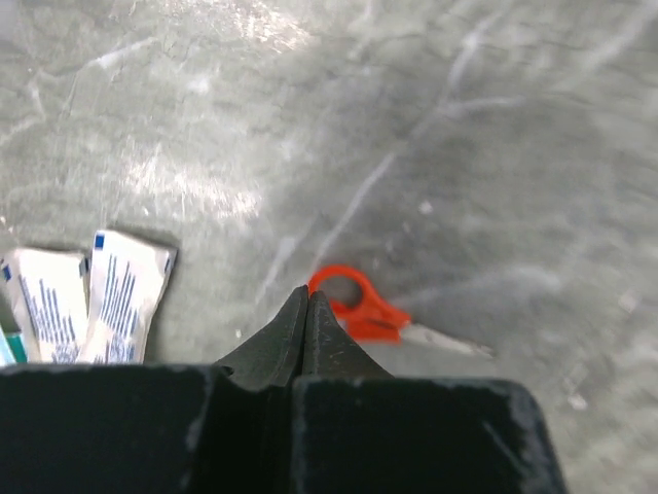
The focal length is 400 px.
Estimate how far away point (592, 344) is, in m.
0.179
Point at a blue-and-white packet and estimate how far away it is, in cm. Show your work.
Position in the image: (131, 268)
Opposite edges: (90, 295), (156, 306)
Size in the image = √((156 - 90)² + (306 - 295)²) = 67 px
Actual size ≈ 2.7 cm
Depth = focal length × actual size / size in the image = 400 × 2.7 / 67 = 16.1 cm
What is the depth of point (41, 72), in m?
0.135
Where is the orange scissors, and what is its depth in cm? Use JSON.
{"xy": [373, 319], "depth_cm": 16.9}
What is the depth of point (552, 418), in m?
0.196
